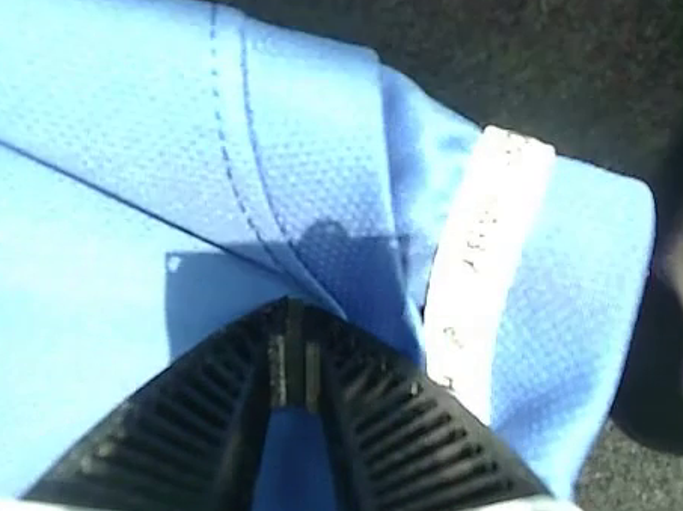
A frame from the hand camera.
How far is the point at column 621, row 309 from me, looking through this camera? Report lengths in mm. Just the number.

112

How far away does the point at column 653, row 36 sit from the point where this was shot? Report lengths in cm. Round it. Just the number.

11

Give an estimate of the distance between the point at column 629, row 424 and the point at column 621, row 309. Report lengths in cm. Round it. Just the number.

3

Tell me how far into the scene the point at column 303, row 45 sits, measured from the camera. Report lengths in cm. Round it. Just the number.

10

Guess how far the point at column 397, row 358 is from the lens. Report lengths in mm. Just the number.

109

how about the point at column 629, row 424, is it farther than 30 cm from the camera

Nope.

